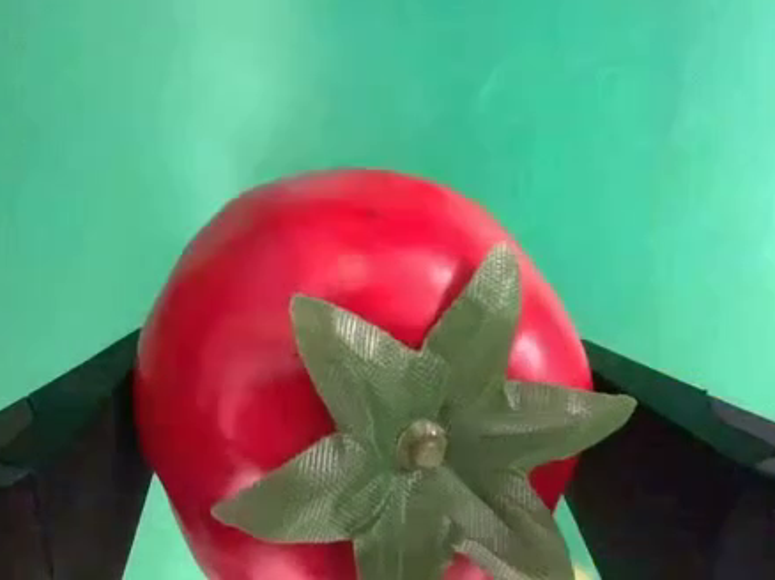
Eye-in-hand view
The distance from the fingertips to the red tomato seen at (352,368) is 38 millimetres.
